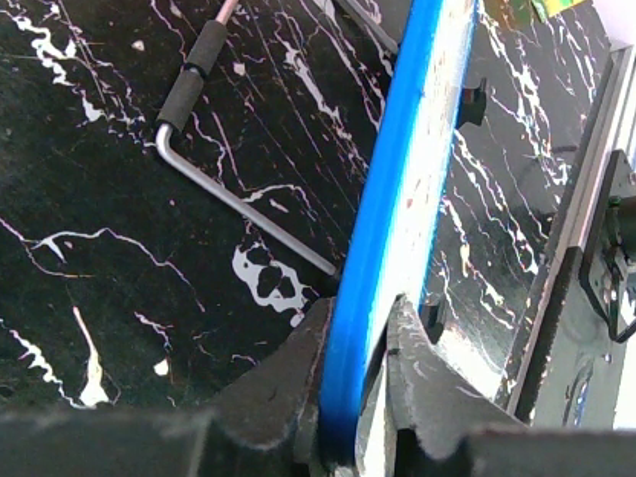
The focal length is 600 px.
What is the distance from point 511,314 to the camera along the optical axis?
409 mm

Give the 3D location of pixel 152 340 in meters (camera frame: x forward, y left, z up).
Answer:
(0.224, 0.060, -0.037)

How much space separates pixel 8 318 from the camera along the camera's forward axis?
19.3 centimetres

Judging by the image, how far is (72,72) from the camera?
22.0 centimetres

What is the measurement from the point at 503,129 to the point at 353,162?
7.15 inches

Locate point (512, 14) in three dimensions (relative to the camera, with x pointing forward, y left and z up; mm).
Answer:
(490, -165, 189)

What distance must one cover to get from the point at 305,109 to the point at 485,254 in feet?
0.563

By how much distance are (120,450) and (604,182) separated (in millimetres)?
600

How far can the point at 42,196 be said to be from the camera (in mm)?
206

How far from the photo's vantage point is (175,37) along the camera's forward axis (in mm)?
253

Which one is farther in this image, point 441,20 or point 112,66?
point 112,66

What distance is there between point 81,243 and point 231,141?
3.19 inches

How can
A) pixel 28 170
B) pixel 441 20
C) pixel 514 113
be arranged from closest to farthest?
pixel 441 20 → pixel 28 170 → pixel 514 113

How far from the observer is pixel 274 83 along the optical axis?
0.287 metres

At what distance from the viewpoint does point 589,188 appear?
1.779 ft

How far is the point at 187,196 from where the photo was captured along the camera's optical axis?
9.61 inches

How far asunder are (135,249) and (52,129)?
0.165ft

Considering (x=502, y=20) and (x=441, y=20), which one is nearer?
(x=441, y=20)

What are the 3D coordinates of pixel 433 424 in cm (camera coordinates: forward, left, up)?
(7.7, -1.5, -2.4)

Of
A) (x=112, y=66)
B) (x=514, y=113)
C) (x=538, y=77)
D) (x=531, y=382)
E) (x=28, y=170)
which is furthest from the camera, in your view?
(x=538, y=77)

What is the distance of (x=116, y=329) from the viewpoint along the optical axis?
0.707 feet

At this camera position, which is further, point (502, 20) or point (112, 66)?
point (502, 20)

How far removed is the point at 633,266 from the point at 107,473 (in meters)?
0.625
